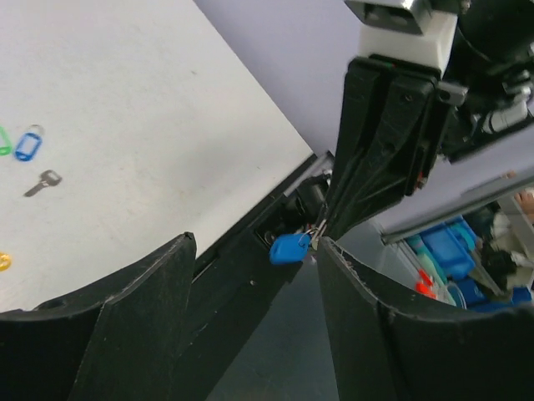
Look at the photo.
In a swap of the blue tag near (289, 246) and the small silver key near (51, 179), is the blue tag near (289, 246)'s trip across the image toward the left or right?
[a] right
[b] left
[b]
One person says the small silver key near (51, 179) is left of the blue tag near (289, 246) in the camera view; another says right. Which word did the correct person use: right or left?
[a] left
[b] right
[a]
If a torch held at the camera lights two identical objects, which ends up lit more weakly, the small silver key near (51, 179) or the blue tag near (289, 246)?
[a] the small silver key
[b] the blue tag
[a]
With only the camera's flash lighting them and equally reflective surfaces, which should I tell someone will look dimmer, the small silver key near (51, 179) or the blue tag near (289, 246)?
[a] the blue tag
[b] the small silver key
[b]
